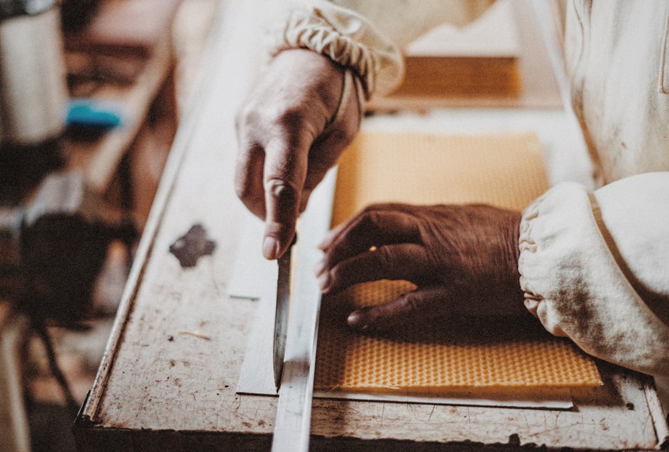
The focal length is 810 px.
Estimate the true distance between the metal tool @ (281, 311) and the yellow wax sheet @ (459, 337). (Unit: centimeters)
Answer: Straight-line distance, the metal tool @ (281, 311) to the yellow wax sheet @ (459, 337): 14.3 cm.
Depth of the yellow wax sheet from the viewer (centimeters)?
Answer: The distance from the camera to the yellow wax sheet is 64.5 cm.
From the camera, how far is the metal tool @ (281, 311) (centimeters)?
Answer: The range from the camera to the metal tool @ (281, 311) is 63.6 cm.
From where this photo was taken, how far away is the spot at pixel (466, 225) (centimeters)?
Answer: In camera coordinates, the spot at pixel (466, 225) has a depth of 67.3 cm.
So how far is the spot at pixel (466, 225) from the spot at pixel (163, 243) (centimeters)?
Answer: The 3D distance between the spot at pixel (466, 225) and the spot at pixel (163, 243) comes to 27.5 cm.
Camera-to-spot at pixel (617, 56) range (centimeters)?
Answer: As far as I can tell, the spot at pixel (617, 56) is 64.8 cm from the camera.
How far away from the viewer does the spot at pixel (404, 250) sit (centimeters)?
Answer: In this image, the depth of the spot at pixel (404, 250) is roughly 65.0 cm.
